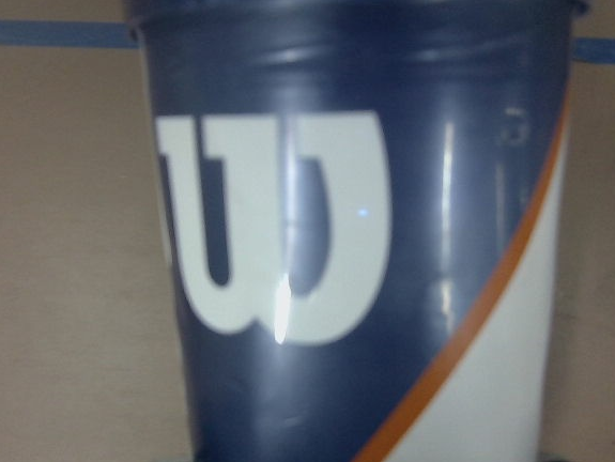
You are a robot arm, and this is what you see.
Prompt: Need depth of point (39, 62) from the camera.
A) 14.2 centimeters
B) 20.4 centimeters
Response: B

Prompt: Please report the distance between the lens and point (551, 132).
A) 8.9 centimeters
B) 15.8 centimeters
Response: B

Prompt: Which object, point (112, 121) or point (498, 137), has more distance to the camera?
A) point (112, 121)
B) point (498, 137)
Response: A

Prompt: Quick one: point (94, 443) or point (272, 196), which is farther out from the camera?
A) point (272, 196)
B) point (94, 443)
Response: B

Prompt: camera to point (573, 280) distance pls
A) 21.4 centimeters
B) 211.8 centimeters
C) 98.7 centimeters
D) 46.0 centimeters
Response: A

